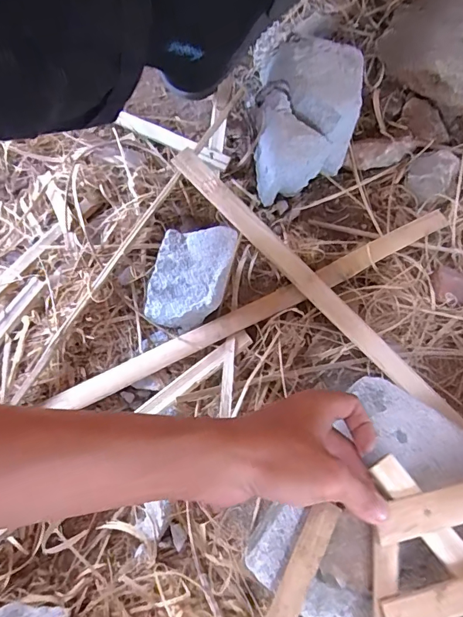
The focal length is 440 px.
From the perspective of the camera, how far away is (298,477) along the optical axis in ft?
0.853

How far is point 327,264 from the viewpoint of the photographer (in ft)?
1.619

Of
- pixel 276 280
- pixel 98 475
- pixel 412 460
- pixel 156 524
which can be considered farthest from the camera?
pixel 276 280

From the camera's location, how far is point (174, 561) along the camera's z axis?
0.413 metres

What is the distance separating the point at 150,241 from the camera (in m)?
0.491

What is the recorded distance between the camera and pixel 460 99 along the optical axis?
53.5 cm

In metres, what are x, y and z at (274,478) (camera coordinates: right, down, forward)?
(0.026, 0.102, 0.261)

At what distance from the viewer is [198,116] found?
59.0 cm

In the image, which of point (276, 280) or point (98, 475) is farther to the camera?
point (276, 280)

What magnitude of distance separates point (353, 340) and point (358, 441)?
168 mm

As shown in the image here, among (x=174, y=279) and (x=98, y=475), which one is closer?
(x=98, y=475)

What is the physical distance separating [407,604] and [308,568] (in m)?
0.066

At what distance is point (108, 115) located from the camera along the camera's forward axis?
41.4 cm

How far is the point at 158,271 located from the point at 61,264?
0.395ft

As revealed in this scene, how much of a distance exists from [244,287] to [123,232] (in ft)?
0.485

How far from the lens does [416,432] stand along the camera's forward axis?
1.222 ft

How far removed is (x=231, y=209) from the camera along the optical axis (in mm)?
478

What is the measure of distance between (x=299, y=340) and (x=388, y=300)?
0.111 m

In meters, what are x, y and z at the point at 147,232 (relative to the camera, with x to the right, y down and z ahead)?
(-0.094, -0.085, 0.491)

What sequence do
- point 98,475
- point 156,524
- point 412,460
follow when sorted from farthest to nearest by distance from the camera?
point 156,524, point 412,460, point 98,475

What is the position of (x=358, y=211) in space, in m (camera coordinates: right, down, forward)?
(0.160, -0.122, 0.548)

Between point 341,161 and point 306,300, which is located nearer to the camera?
point 306,300

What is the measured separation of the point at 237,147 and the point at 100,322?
291 millimetres
